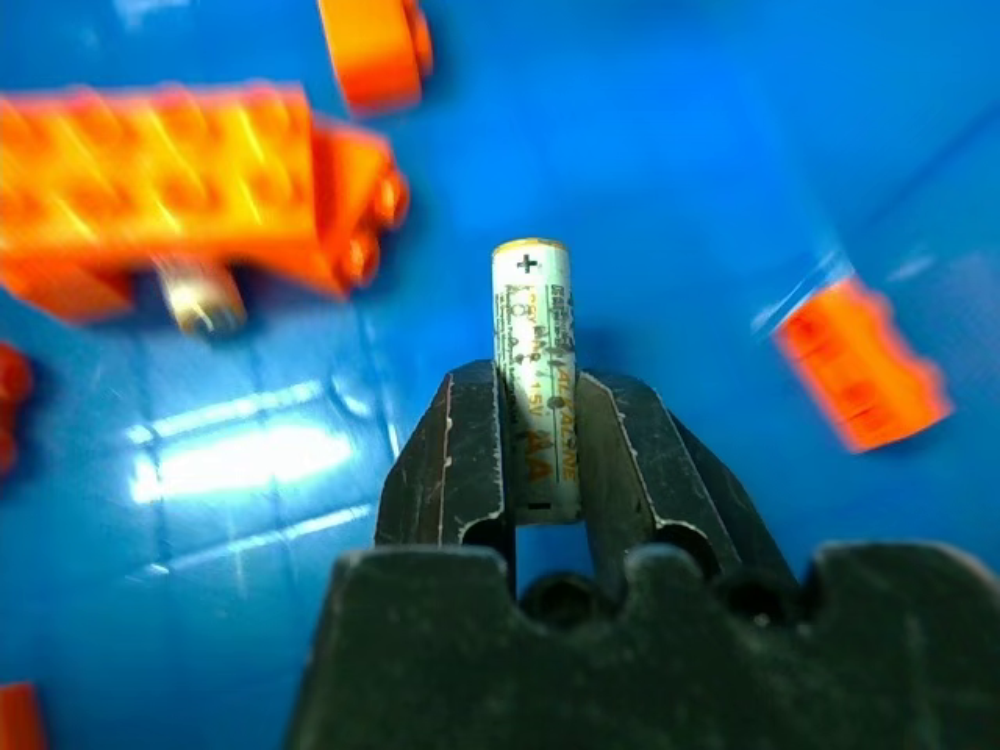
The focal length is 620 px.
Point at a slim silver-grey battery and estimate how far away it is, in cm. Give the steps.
Position in the image: (532, 367)
Edges: (529, 239), (542, 524)
Size in pixels = √((542 − 529)² + (524 − 239)²) = 285 px
Physical size ≈ 5.1 cm
Depth = focal length × physical size ÷ size in pixels = 620 × 5.1 ÷ 285 = 11.1 cm
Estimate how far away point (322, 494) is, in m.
0.125
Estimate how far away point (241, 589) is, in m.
0.120
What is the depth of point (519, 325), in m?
0.106
